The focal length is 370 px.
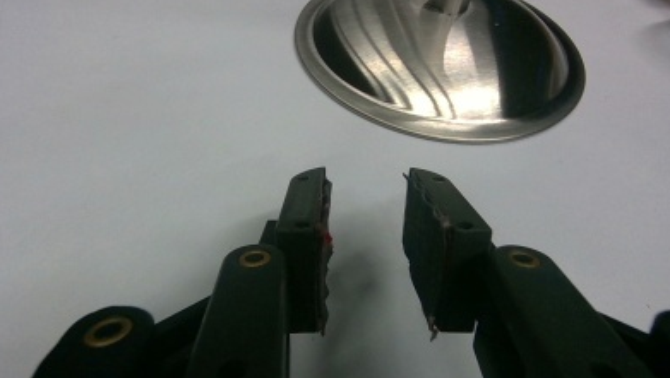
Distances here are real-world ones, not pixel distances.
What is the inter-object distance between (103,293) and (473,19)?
0.202m

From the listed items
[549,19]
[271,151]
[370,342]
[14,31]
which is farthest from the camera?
[549,19]

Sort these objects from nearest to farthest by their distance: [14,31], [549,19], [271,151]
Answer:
[271,151], [14,31], [549,19]

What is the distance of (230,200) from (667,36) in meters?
0.256

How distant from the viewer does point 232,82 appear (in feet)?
0.548

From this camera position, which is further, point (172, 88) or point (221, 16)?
point (221, 16)

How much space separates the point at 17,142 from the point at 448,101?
0.173 meters

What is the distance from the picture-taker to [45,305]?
0.106 m

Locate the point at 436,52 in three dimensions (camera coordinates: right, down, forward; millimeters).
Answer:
(48, -66, 178)

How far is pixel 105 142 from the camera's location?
142 mm

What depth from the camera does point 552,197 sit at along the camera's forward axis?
139mm

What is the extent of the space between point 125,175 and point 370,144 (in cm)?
9.3

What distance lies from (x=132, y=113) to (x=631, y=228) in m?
0.196

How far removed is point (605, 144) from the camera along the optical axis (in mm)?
157

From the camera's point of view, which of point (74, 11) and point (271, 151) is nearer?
point (271, 151)

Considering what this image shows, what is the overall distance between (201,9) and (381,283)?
0.177 m

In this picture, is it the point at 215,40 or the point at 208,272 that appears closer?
the point at 208,272

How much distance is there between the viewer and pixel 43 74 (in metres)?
0.163

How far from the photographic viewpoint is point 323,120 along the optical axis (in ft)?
0.513

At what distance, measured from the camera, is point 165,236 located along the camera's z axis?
12.1cm

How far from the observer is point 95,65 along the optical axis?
16.9cm

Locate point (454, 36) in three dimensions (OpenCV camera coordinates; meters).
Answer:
(0.059, -0.076, 0.184)

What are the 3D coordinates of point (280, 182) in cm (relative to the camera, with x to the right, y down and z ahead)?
(-2.0, -0.3, 13.7)
